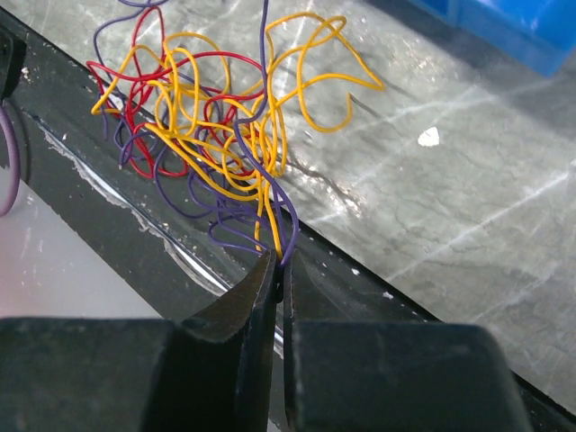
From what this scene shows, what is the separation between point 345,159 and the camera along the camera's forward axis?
0.616 feet

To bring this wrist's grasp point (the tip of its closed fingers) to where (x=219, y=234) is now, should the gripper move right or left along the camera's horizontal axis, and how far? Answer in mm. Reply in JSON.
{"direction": "left", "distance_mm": 44}

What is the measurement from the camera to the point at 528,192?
153 millimetres

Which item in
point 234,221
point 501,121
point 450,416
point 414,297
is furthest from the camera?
point 234,221

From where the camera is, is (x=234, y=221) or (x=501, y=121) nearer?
(x=501, y=121)

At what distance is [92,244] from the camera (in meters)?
0.279

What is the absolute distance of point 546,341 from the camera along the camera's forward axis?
15.5 cm

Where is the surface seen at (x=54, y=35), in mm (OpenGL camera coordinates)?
(-196, 145, -284)

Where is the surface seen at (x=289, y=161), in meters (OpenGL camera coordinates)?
(-0.004, 0.030, -0.202)

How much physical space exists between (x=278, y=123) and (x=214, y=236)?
0.274ft

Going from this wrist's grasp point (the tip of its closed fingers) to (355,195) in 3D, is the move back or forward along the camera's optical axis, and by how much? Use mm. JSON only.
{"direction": "forward", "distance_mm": 38}

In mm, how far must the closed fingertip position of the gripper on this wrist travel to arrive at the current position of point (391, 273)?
65

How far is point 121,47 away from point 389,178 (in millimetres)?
214

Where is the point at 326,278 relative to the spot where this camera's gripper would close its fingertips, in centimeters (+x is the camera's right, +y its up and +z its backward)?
(2.2, -1.8, -4.9)

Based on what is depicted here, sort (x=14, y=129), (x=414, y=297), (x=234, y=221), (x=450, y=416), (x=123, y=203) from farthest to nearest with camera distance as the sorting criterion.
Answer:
1. (x=14, y=129)
2. (x=123, y=203)
3. (x=234, y=221)
4. (x=414, y=297)
5. (x=450, y=416)

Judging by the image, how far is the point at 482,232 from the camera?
163mm

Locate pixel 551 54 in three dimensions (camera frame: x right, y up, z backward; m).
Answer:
(0.079, 0.049, -0.108)

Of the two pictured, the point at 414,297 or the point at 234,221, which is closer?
the point at 414,297

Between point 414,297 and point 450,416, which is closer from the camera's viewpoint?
point 450,416

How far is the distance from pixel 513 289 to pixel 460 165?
0.202 feet

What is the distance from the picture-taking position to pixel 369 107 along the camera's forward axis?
0.590 feet

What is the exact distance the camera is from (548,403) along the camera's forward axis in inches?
6.21

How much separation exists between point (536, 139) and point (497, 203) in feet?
0.102

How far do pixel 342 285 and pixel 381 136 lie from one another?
0.082 metres

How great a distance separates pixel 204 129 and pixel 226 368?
19.3 cm

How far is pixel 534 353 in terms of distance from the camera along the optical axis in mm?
158

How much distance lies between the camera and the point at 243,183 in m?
0.216
